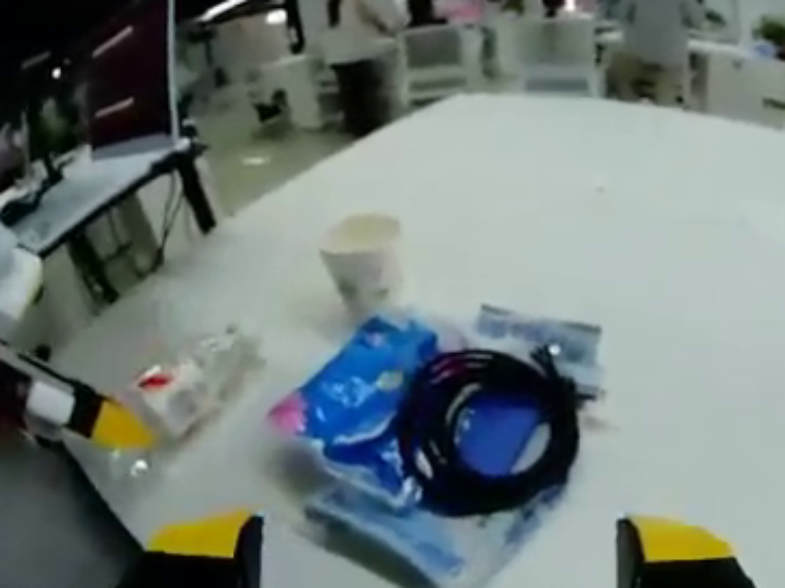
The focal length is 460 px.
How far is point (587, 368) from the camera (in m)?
0.311
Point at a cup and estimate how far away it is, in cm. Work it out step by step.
Position in the image: (366, 273)
Edge pixels: (328, 268), (399, 265)
Span in pixels = sqrt((399 - 328)^2 + (268 - 265)^2) = 71 px
Physical span: about 5.7 cm
Distance from the camera = focal length * physical span / span in pixels = 460 * 5.7 / 71 = 36.9 cm
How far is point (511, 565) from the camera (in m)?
0.216
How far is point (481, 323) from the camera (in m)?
0.357
